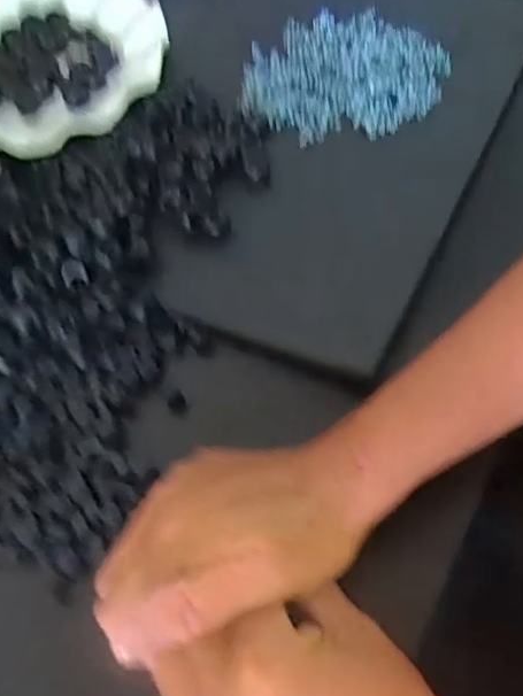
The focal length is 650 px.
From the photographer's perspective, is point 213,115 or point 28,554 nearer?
point 28,554

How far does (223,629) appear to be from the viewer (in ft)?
0.794

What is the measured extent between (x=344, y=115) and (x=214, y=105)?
88 mm

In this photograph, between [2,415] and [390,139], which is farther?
[390,139]

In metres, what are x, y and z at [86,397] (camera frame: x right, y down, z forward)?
(-0.094, 0.028, 0.360)

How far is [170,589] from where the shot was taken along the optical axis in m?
0.241

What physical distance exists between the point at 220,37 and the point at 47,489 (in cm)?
48.1

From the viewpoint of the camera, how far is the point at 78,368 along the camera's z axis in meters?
0.366

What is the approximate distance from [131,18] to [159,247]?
0.241m

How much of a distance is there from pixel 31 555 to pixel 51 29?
41.5 cm

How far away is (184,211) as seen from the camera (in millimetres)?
400

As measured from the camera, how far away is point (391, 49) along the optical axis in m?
0.471

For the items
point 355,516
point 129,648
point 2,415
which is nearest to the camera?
point 129,648

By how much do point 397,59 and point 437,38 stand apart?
1.60 inches

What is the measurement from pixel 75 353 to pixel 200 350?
68mm

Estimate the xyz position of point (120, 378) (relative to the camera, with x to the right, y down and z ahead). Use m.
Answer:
(-0.076, 0.017, 0.363)

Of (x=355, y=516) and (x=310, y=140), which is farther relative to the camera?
(x=310, y=140)

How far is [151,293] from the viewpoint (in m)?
0.387

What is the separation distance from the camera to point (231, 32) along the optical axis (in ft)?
2.066

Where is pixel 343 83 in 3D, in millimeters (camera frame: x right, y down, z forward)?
(58, -185, 461)

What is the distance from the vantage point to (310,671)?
229 mm

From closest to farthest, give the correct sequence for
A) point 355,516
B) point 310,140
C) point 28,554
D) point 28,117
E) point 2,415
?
point 355,516
point 28,554
point 2,415
point 310,140
point 28,117

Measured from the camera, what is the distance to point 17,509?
33.1 centimetres
